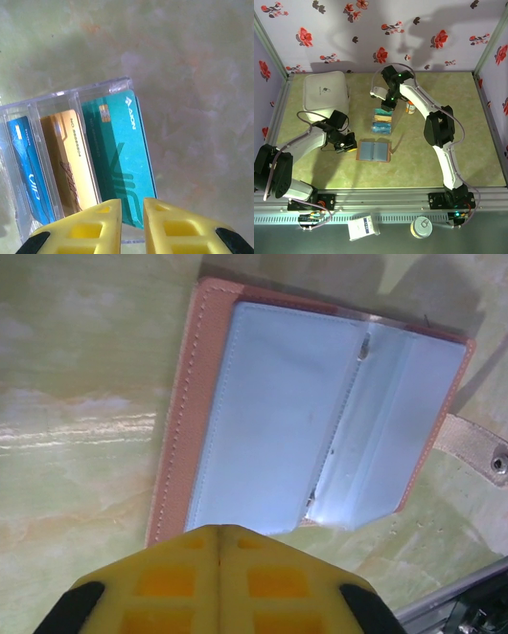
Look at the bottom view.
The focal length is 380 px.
viewer distance to the brown card holder at (293, 423) ... 0.143 meters.
the snap at (484, 452) horizontal offset from tool tip ... Right 0.136 meters.
forward gap from the gripper tips along the gripper's pointing direction to the snap at (484, 452) ... 0.089 meters.
the brown card holder at (293, 423) left or right of hand ... Right.
